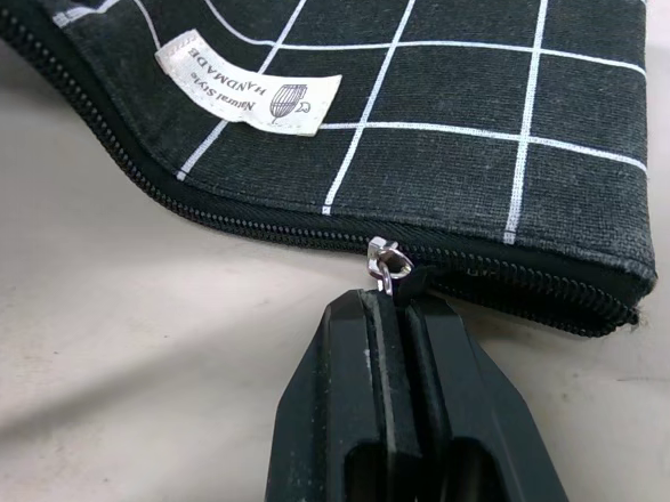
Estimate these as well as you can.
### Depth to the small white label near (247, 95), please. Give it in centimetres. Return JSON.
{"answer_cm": 13}

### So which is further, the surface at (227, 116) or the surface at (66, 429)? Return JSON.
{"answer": "surface at (227, 116)"}

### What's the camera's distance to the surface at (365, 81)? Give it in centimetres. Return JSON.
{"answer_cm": 12}

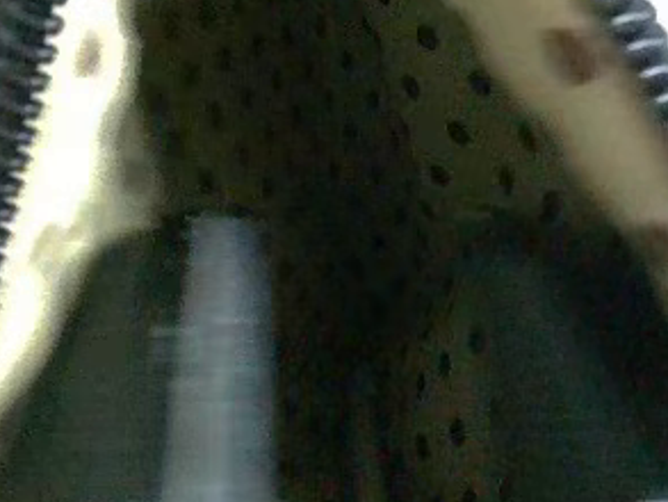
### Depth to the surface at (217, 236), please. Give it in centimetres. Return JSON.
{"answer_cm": 8}

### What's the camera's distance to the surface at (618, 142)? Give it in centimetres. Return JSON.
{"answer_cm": 6}

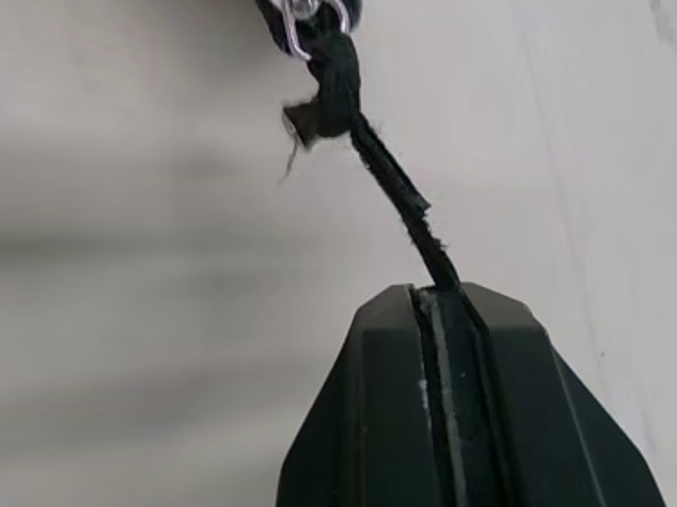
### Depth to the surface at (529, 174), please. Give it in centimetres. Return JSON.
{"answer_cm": 28}

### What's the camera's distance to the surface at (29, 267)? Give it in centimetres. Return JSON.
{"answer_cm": 15}

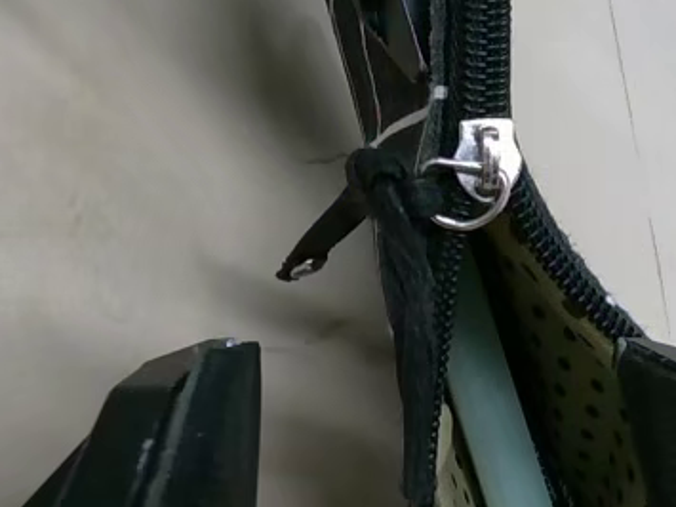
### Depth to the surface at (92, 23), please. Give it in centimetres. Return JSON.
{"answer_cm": 19}

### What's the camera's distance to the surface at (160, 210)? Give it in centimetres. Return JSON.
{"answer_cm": 18}

